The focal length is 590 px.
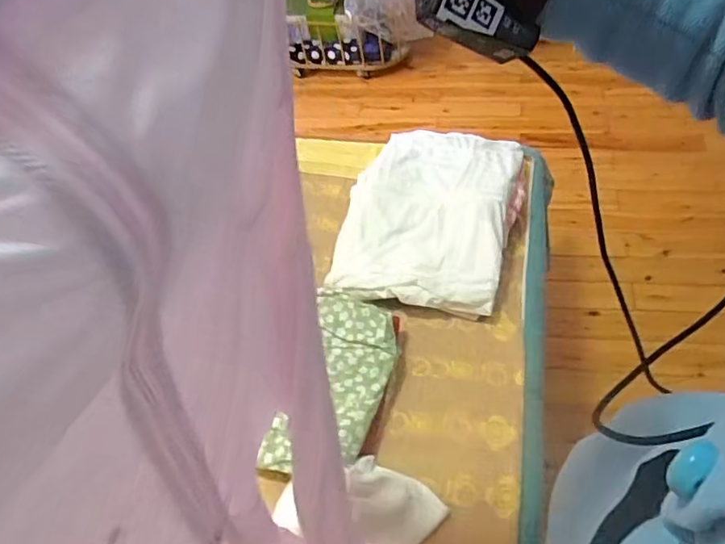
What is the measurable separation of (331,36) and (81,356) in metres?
2.19

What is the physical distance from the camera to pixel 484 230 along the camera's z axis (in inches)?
39.70

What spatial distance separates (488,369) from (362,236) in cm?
31.9

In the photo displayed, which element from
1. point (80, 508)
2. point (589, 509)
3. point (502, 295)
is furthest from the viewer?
point (502, 295)

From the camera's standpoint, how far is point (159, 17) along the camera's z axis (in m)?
0.27

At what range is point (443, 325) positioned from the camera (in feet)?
3.23

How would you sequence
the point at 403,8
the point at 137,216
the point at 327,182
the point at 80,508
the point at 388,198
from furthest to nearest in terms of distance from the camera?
the point at 403,8 > the point at 327,182 > the point at 388,198 > the point at 80,508 > the point at 137,216

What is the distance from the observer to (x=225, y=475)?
627 millimetres

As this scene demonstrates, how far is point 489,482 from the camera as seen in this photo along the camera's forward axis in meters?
0.82

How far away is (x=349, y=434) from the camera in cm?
83.2

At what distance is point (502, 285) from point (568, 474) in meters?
0.43

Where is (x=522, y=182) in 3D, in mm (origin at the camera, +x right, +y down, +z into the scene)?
(305, -171, 1094)

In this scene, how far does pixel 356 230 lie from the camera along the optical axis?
106.2cm

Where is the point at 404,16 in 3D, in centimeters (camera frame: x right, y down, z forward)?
(15.5, -93.3, 210.3)

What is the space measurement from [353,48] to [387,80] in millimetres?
177

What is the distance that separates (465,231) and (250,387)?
528mm

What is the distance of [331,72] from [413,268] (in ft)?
5.13

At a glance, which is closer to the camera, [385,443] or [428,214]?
[385,443]

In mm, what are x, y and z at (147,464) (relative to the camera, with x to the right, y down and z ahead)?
(-155, 140, 475)

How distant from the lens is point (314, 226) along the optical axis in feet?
3.74

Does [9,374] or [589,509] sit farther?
[589,509]

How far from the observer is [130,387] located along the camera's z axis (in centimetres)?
40.3

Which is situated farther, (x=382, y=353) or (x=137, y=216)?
(x=382, y=353)
